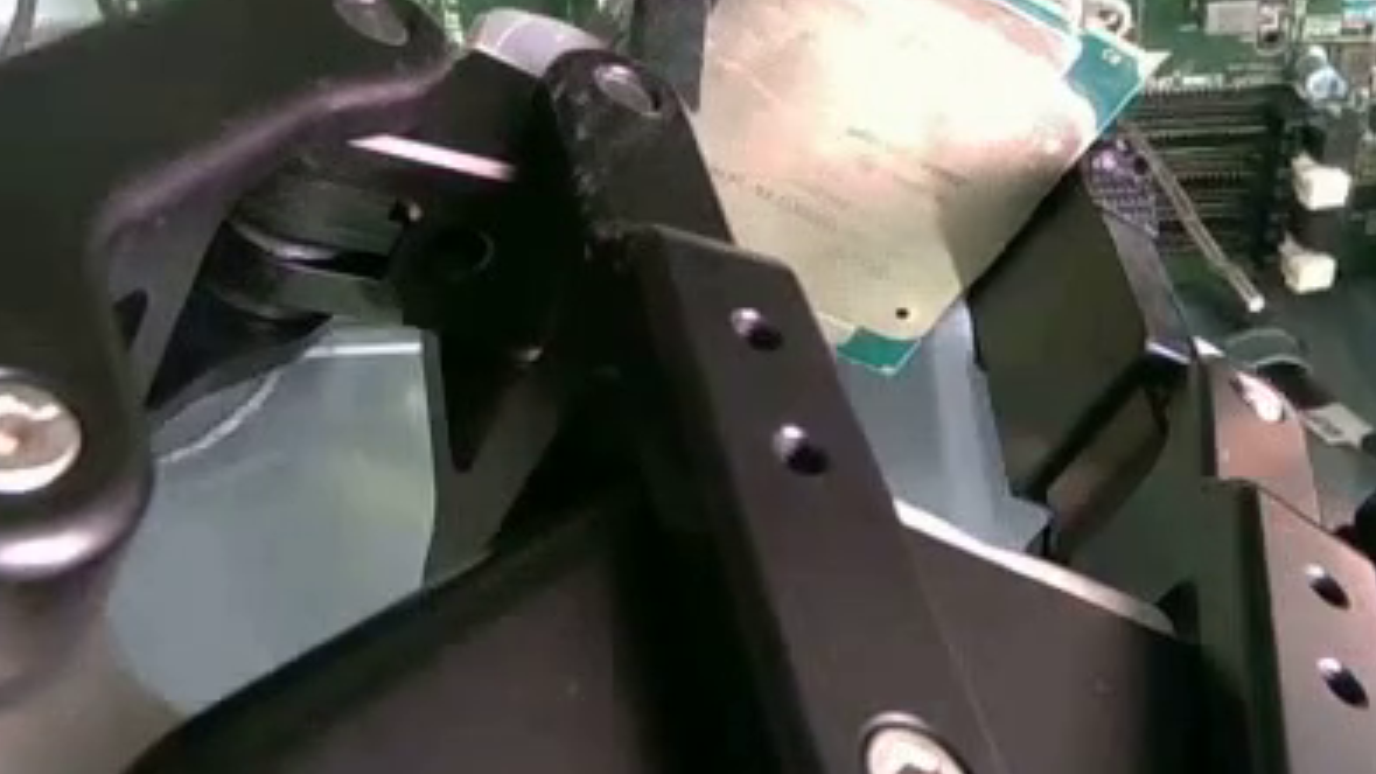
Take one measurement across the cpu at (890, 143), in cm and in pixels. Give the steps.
True size ~ 4.0 cm
Endpoints: (704, 31), (1022, 222)
Size in pixels = sqrt((1022 - 704)**2 + (222 - 31)**2) = 371 px
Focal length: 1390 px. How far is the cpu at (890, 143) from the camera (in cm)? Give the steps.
Distance = focal length * true size / size in pixels = 1390 * 4.0 / 371 = 15.0 cm
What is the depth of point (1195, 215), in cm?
26.8
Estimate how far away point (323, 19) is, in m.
0.104
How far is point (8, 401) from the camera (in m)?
0.064
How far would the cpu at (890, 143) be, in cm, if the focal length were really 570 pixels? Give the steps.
Distance = focal length * true size / size in pixels = 570 * 4.0 / 371 = 6.1 cm
